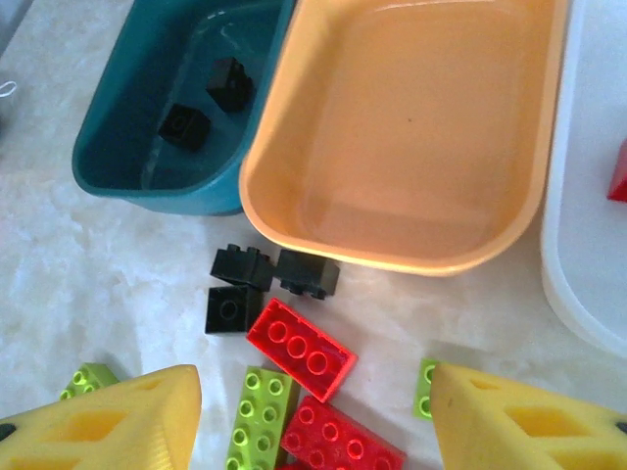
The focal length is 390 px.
If a crop mistakenly cut the small black plastic brick at pixel [186, 127] out of the photo, which half was kept, right or left?

Right

If a card slides sideways across the lens and the red lego at pixel [318, 362] is still visible after the small black plastic brick at pixel [186, 127] is hidden, which side did the card come from, right or left?

Left

Taking image rows numbered from the top, is the row of the lime brick at pixel [268, 399] minus the row of the small black plastic brick at pixel [186, 127] positive or negative?

Positive

